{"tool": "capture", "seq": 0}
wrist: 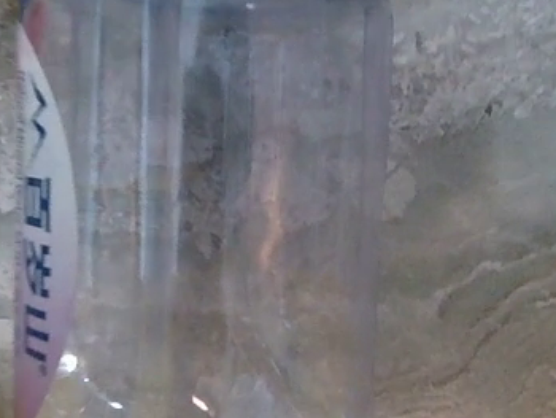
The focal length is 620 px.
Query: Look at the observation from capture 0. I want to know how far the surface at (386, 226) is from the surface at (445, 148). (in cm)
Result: 1.8 centimetres
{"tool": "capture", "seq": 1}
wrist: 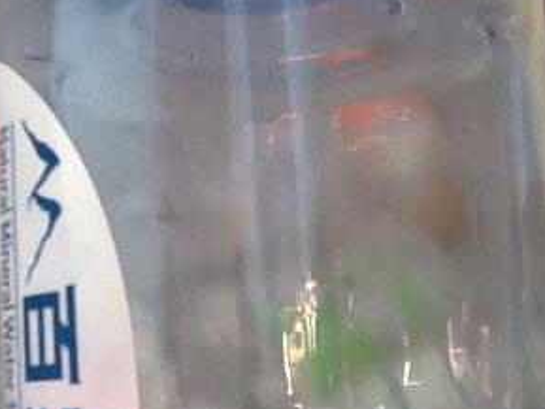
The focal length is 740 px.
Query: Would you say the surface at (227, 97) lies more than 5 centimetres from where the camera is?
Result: Yes
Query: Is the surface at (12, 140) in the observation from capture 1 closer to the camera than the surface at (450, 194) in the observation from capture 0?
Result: Yes
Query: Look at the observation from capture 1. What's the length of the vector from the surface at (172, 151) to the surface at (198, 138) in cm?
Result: 0.3 centimetres
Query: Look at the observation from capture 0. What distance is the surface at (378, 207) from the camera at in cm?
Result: 11.7 centimetres
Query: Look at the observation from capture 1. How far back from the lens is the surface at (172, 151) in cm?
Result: 6.3 centimetres
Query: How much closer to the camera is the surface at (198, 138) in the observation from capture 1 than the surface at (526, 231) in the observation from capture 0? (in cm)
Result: 5.1 centimetres
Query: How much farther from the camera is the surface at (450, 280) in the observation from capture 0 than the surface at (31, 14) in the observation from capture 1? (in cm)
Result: 5.2 centimetres
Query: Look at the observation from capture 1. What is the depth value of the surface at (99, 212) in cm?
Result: 5.9 centimetres
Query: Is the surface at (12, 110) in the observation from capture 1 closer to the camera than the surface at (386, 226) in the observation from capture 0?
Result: Yes
